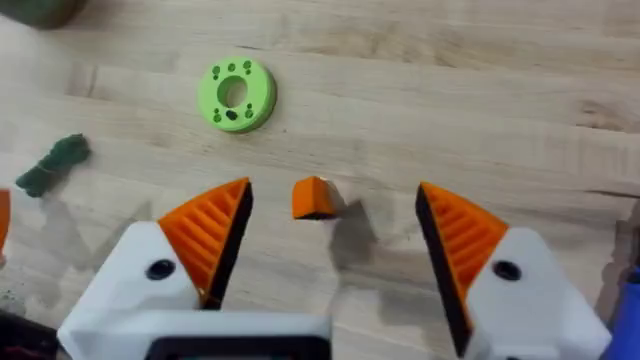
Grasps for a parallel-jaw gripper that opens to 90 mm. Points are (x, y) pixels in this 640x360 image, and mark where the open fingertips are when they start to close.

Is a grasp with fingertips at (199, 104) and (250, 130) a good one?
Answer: No

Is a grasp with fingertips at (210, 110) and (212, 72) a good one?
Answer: No

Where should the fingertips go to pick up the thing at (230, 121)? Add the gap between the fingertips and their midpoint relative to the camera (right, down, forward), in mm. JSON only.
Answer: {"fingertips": [[212, 134], [237, 99]], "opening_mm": 50, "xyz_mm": [-115, -66, 422]}

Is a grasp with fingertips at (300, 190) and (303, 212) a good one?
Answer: No

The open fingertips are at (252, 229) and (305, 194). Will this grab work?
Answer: No

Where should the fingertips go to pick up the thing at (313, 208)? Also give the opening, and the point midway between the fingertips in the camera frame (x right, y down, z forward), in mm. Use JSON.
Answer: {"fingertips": [[287, 206], [331, 190]], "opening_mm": 43, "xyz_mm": [-14, 22, 331]}

